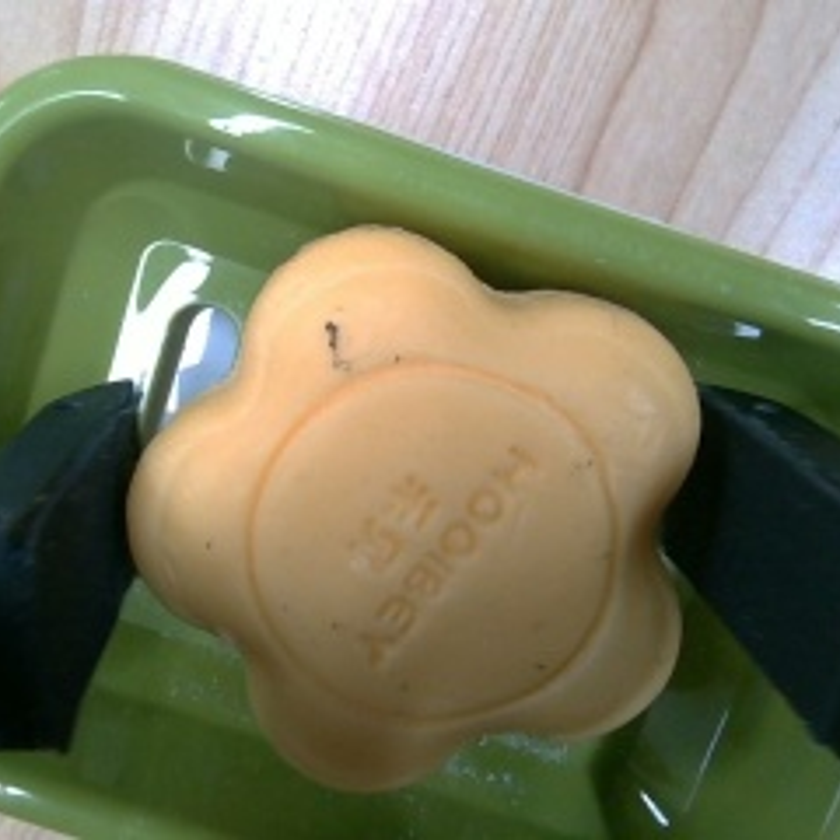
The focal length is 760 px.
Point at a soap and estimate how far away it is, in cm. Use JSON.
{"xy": [397, 498], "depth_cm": 6.7}
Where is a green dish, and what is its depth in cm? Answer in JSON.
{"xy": [141, 183], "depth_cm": 10.3}
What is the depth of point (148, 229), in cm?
11.0
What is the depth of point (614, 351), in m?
0.07
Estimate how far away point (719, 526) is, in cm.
8.1
